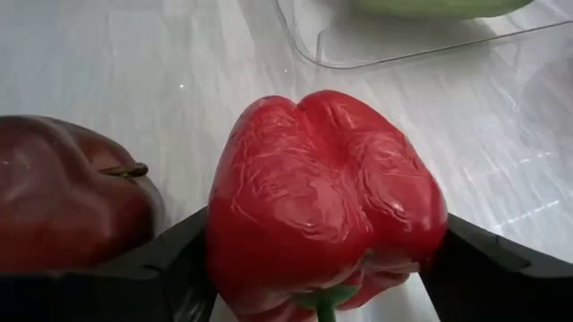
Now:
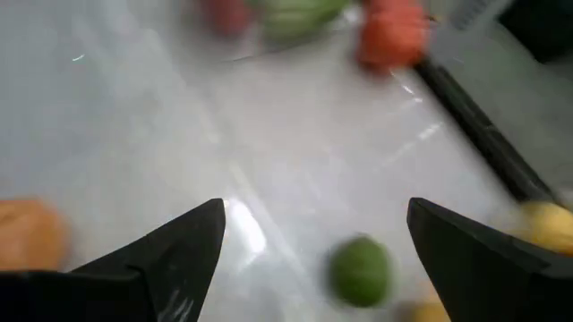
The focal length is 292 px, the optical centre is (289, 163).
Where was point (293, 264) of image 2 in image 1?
out of view
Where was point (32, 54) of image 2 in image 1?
[63, 54]
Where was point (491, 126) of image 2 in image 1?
out of view
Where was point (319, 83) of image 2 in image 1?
[509, 123]
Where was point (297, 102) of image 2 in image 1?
[463, 157]
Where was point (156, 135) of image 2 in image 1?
[185, 195]
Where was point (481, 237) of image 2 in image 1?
on the gripper
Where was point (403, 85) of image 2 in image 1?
out of view
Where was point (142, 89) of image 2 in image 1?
[187, 112]
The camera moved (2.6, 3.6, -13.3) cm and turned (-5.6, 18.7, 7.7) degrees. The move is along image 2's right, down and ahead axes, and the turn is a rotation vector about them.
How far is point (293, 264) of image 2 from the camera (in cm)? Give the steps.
In image 1: out of view, so can't triangulate
Depth: about 23.5 cm
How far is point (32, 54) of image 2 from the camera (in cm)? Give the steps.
In image 1: (63, 54)
Lens distortion: small
With the camera's turn undone = (63, 54) rotated by (5.6, -18.7, -7.7) degrees = (-198, 17)
Shift in x = -198 - 32 = -230 px
Pixels from centre = -198 - 289 = -487 px
Depth = (focal length * move right - pixels from centre * move ahead) / shift = (292 * 2.6 - (-487) * (-13.3)) / (-230) = (759.2 - 6477.1) / (-230) = -5717.9 / (-230) = 24.9 cm
